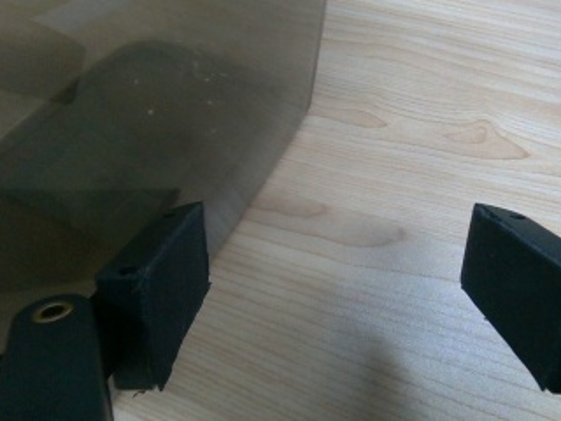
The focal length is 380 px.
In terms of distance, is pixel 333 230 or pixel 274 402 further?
pixel 333 230

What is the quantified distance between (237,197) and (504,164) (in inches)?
4.79

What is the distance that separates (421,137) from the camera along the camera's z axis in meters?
0.180

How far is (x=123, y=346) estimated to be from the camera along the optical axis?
0.069 metres

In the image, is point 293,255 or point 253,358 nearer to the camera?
point 253,358

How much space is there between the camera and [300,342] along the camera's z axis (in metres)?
0.132

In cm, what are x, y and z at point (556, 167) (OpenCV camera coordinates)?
(12.6, -2.0, 16.7)

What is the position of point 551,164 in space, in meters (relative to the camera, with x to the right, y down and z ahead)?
(0.125, -0.021, 0.168)

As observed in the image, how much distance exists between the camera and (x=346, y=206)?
16.1 cm

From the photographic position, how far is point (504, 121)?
0.184 m

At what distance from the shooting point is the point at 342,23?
0.761 feet

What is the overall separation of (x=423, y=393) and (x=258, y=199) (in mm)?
96

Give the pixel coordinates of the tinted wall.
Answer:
(102, 132)

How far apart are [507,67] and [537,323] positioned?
18.5cm

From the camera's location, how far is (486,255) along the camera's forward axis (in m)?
0.089

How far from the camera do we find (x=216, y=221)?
0.484 ft

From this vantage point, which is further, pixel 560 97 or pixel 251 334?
pixel 560 97
